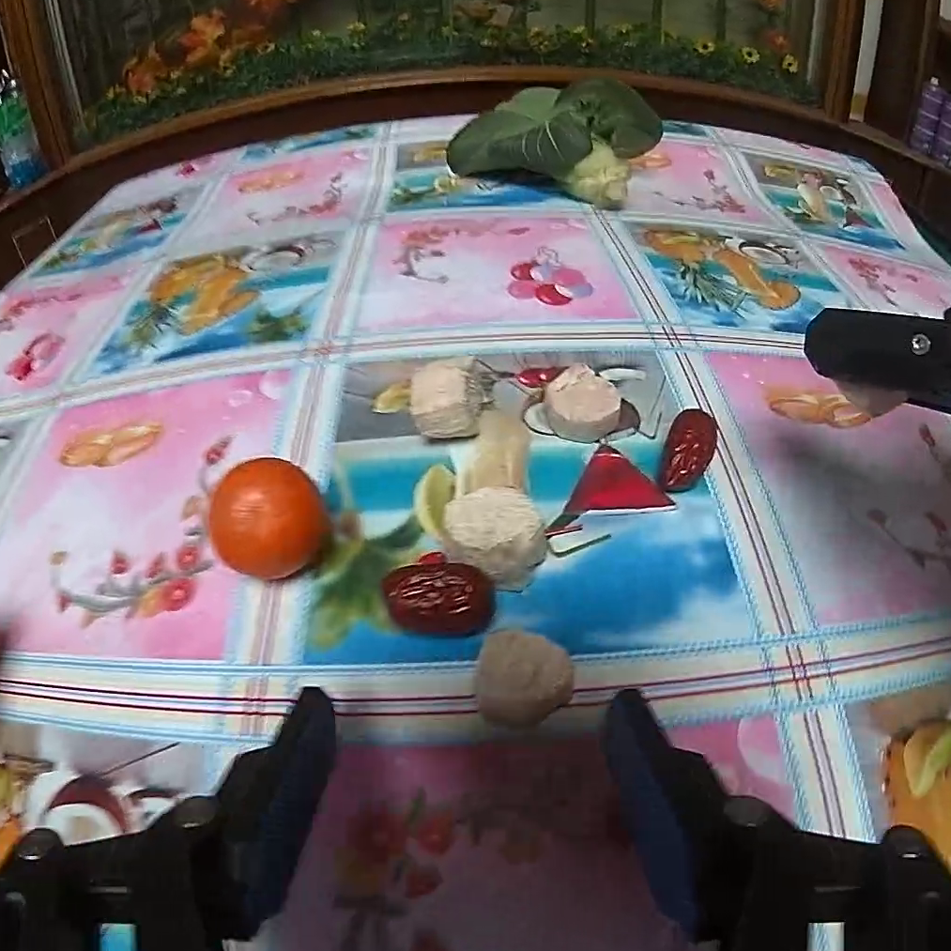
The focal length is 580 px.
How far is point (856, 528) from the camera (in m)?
0.165
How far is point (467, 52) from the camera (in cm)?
86.3
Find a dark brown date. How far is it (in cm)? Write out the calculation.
Position in the image: (443, 601)
Opposite edges: (385, 599), (494, 599)
Apparent size = 494 - 385 = 109 px
True size ≈ 2.7 cm
Distance from the camera = focal length * true size / apparent size = 580 * 2.7 / 109 = 14.4 cm
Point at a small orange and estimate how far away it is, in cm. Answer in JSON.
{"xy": [267, 520], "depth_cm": 14.3}
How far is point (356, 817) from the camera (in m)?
0.122
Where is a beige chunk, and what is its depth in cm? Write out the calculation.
Position in the image: (522, 668)
Opposite edges: (476, 679), (573, 679)
Apparent size = 573 - 476 = 97 px
True size ≈ 2.2 cm
Distance from the camera = focal length * true size / apparent size = 580 * 2.2 / 97 = 13.2 cm
